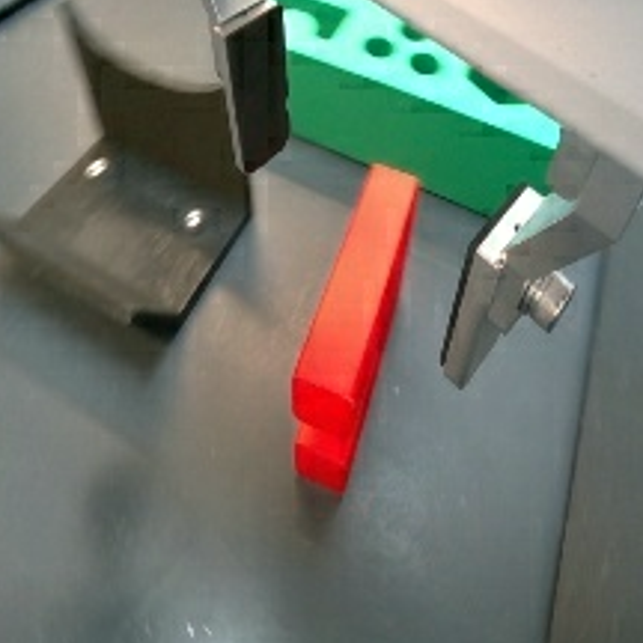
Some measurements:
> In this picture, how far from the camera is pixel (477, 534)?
0.206 meters
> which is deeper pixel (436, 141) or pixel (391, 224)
pixel (436, 141)
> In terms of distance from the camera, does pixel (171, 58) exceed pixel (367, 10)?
yes
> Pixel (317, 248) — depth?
0.287 meters
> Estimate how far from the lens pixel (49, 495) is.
0.211 meters
